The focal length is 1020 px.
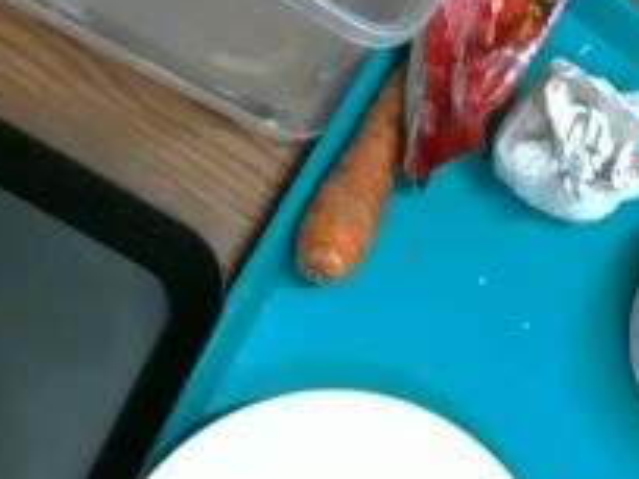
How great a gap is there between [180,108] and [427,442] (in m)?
0.16

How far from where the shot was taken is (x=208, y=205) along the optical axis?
1.292ft

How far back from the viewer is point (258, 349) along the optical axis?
38.5 centimetres

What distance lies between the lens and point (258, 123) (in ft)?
1.33

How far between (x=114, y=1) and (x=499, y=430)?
225 mm

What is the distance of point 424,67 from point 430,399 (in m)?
0.13

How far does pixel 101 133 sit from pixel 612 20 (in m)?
0.23

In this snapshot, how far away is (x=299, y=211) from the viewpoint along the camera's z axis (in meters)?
0.39

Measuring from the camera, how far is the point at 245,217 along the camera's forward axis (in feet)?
1.31

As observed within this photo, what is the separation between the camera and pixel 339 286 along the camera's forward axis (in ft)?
1.32

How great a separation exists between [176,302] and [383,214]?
8.7 cm

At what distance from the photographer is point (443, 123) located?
0.41 meters

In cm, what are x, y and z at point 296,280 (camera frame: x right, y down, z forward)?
(-1.0, 1.6, 39.6)

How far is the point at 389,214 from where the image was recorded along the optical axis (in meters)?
0.42

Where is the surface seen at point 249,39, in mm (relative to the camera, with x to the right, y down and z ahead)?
(-27, -73, 379)

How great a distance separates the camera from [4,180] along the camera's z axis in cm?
36.2

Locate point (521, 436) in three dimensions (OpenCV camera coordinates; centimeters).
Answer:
(8.1, 8.1, 41.7)

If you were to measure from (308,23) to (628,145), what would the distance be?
14.6 cm
